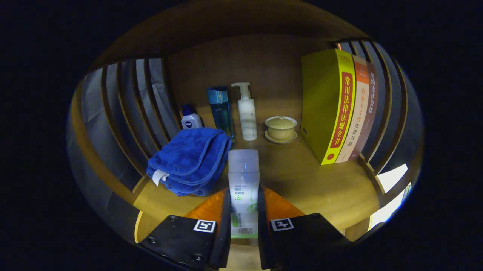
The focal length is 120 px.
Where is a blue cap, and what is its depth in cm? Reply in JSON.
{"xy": [188, 109], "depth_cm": 33.1}
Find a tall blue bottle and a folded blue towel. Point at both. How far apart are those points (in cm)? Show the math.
Tall blue bottle: pixel (220, 111), depth ~ 29.7 cm
Folded blue towel: pixel (190, 159), depth ~ 20.7 cm
Difference across the image ~ 13.0 cm
Depth difference = 29.7 - 20.7 = 9.0 cm
Distance = sqrt(difference across the image**2 + depth difference**2) = sqrt(13.0**2 + 9.0**2) = 15.8 cm
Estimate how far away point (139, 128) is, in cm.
22.4
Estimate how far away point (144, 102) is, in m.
0.231
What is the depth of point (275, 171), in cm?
24.3
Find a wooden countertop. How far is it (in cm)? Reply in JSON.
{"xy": [301, 177], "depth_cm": 21.8}
